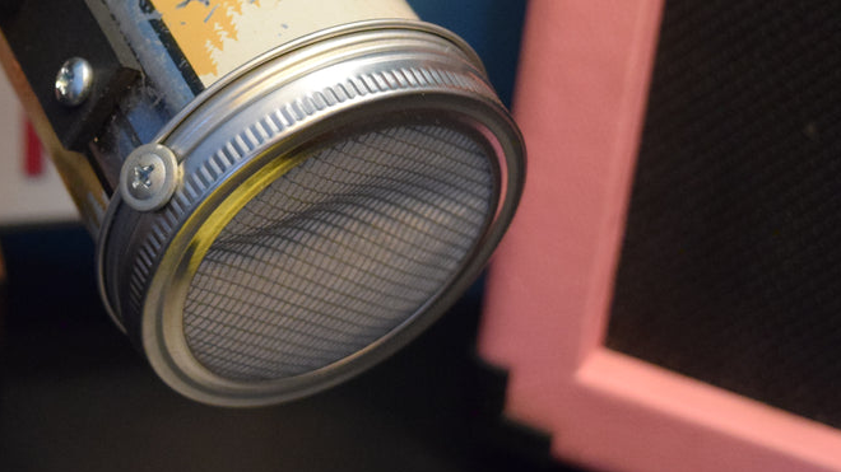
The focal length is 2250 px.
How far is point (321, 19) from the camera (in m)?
0.375
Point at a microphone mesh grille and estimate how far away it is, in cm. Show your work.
Location: (340, 248)
Edge pixels: (194, 351), (488, 145)
Size in pixels = √((488 − 194)² + (351 − 145)²) = 359 px
True size ≈ 6.2 cm
Depth = focal length × true size ÷ size in pixels = 2250 × 6.2 ÷ 359 = 38.9 cm
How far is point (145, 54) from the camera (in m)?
0.382
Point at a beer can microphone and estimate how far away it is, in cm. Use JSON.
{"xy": [210, 42], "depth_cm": 37.6}
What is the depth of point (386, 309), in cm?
40.0
